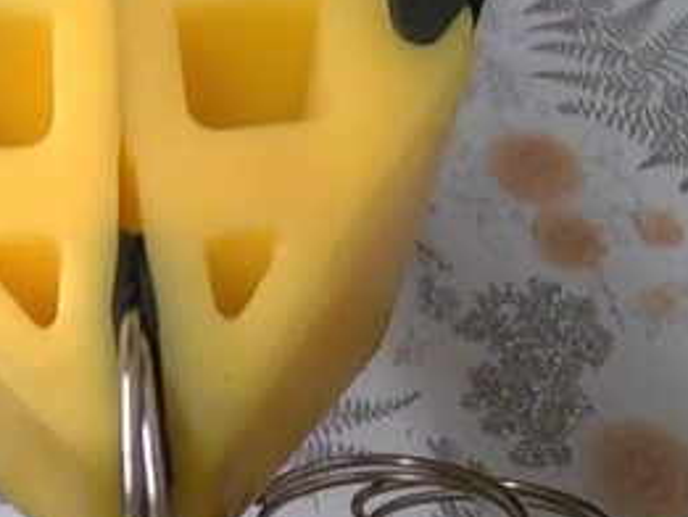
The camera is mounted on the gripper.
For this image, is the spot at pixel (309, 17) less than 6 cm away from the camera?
No.
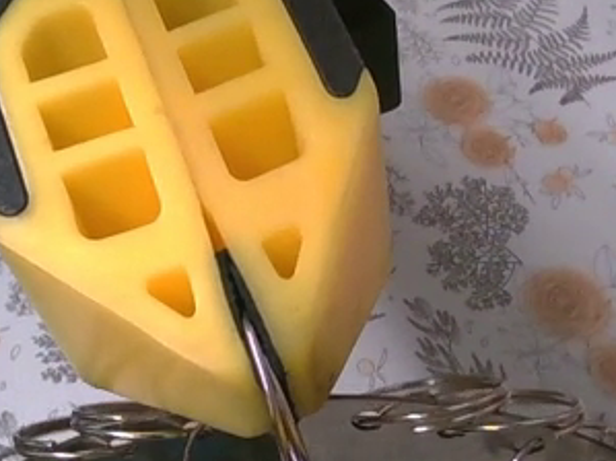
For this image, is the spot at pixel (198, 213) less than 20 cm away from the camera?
Yes.
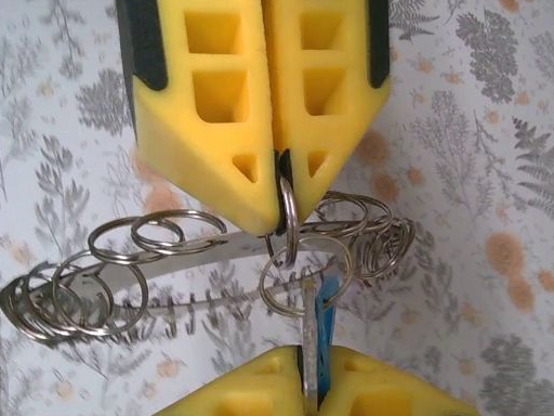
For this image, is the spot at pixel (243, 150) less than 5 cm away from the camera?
No.
